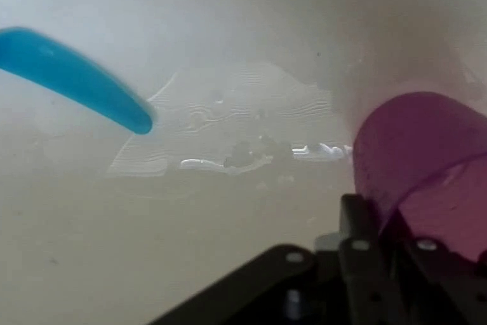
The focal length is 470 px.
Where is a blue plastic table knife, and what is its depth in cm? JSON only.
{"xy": [48, 66], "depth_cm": 21.7}
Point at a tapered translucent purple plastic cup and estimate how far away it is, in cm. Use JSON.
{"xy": [422, 137], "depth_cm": 15.8}
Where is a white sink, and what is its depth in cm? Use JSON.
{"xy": [92, 276], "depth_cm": 28.1}
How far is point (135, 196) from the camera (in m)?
0.254
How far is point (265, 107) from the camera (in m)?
0.225
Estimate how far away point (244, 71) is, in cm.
21.7
